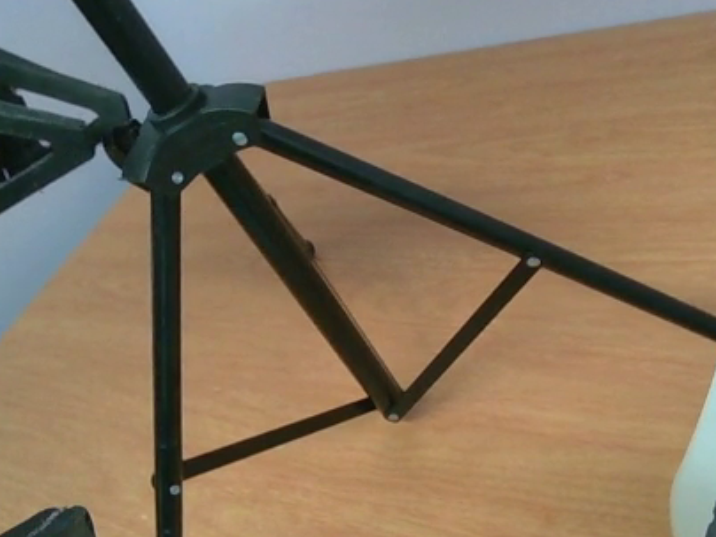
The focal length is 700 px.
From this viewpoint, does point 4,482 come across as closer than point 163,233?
No

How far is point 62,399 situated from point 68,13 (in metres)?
0.533

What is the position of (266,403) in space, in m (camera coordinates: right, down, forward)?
(-0.069, 0.102, 0.529)

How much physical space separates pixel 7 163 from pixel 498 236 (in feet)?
0.701

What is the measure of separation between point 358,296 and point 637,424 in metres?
0.249

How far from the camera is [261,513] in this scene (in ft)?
1.503

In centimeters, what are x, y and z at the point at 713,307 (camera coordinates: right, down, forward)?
(21.8, 2.4, 41.5)

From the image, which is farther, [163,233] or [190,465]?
[190,465]

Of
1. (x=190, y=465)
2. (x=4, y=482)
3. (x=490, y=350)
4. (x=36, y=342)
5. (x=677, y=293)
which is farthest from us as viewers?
(x=36, y=342)

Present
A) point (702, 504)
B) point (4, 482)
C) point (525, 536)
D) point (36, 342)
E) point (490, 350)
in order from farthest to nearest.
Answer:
1. point (36, 342)
2. point (4, 482)
3. point (490, 350)
4. point (525, 536)
5. point (702, 504)

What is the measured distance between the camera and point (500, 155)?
2.019 ft

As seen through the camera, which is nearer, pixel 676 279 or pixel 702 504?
pixel 702 504

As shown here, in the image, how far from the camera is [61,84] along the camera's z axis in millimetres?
322

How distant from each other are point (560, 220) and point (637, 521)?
24.5 centimetres

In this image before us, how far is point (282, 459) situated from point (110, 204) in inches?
23.95

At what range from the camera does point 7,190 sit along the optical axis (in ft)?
0.967

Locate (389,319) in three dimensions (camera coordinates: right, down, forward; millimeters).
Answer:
(24, 39, 533)

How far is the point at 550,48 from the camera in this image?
70.2 cm

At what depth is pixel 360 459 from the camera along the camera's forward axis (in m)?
0.453

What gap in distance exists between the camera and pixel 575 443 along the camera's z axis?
1.290 ft

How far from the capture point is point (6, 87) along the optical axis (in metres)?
0.327

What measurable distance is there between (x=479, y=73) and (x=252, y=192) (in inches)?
18.34

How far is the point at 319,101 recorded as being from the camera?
2.765 ft
